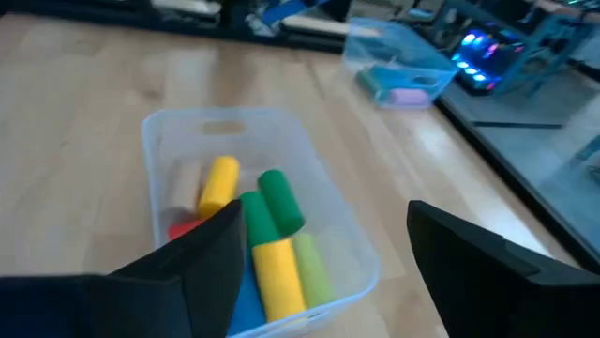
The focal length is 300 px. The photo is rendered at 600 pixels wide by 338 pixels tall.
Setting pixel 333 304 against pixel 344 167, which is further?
pixel 344 167

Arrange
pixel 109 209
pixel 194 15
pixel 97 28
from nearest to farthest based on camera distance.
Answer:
pixel 109 209, pixel 97 28, pixel 194 15

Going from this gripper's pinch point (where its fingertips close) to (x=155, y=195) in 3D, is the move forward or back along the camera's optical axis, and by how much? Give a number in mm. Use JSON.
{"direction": "forward", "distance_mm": 116}

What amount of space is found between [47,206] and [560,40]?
4.15 m

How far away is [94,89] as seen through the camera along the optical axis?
0.39 meters

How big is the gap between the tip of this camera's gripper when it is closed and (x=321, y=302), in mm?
148

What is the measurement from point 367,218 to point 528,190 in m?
0.26

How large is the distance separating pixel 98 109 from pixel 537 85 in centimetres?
400.7

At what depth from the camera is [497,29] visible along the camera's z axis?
2795mm

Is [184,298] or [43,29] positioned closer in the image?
[184,298]

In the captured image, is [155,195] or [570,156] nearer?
[155,195]

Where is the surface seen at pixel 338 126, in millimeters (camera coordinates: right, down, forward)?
(59, -62, 458)

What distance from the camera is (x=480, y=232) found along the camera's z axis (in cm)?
7.8

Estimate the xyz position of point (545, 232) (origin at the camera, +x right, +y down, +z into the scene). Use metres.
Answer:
(0.323, 0.086, 0.397)

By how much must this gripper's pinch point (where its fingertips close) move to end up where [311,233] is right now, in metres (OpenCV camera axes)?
(0.001, 0.047, 0.195)

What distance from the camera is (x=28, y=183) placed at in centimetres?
27.3

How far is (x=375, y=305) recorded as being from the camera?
0.27 metres

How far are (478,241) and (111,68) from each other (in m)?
0.50

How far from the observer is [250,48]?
0.57 metres

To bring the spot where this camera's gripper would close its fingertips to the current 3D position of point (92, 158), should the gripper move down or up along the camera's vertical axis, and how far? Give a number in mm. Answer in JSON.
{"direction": "up", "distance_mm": 28}

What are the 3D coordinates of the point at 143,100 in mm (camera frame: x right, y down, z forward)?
(-202, -86, 393)

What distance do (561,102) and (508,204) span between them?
3956 mm

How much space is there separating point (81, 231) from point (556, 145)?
3.28m

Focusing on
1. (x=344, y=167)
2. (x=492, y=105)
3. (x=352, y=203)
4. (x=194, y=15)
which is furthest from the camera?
(x=492, y=105)

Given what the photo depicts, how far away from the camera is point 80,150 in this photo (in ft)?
1.03

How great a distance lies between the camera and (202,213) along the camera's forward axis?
268 millimetres

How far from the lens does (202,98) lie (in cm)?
42.7
